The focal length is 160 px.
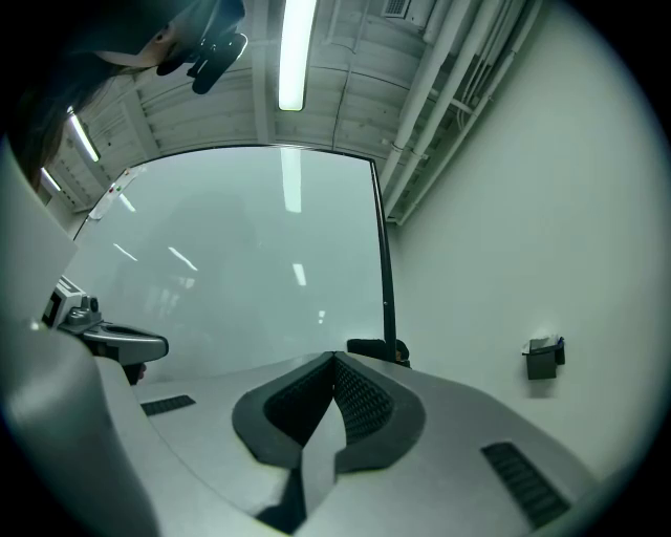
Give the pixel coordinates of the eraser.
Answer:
[372, 348]

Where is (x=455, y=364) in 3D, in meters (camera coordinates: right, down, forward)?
(0.912, 0.689, 0.927)

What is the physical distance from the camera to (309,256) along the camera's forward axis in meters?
0.260

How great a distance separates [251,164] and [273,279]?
13.90 inches

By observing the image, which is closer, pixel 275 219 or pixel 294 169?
pixel 275 219

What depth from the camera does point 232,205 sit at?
28.1 cm

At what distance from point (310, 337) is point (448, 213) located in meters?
1.461

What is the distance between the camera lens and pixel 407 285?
1641 mm

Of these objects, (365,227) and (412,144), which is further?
(412,144)

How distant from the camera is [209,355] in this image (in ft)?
0.566

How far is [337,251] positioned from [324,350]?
0.161 meters

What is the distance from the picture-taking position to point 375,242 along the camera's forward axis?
29.6 cm

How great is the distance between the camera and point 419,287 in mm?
1455

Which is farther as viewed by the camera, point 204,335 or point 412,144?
point 412,144

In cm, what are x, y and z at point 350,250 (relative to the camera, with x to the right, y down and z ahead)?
(2.8, -4.2, 27.9)

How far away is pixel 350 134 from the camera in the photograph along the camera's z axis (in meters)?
1.222

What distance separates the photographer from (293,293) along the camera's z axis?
0.756 ft

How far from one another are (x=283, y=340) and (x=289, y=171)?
0.384m
